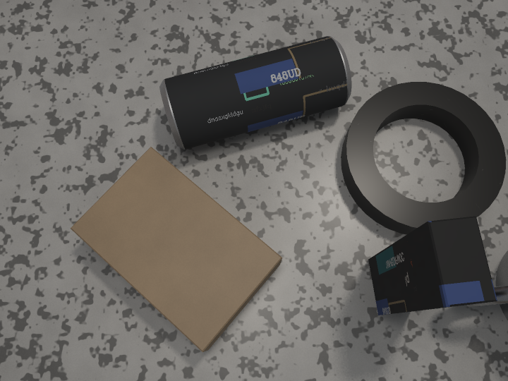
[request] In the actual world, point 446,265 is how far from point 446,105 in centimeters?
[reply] about 17.6 cm
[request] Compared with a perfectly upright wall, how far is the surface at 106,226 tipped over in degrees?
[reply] about 90°
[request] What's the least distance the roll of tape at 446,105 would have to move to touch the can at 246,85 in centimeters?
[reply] about 1.1 cm
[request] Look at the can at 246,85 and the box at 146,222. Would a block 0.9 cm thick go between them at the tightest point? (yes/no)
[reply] yes
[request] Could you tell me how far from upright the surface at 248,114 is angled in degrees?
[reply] about 33°
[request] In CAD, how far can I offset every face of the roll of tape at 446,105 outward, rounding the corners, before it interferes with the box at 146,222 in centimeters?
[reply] about 7.4 cm
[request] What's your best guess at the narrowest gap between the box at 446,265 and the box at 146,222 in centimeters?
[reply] about 6.4 cm
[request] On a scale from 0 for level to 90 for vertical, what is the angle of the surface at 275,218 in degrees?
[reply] about 0°
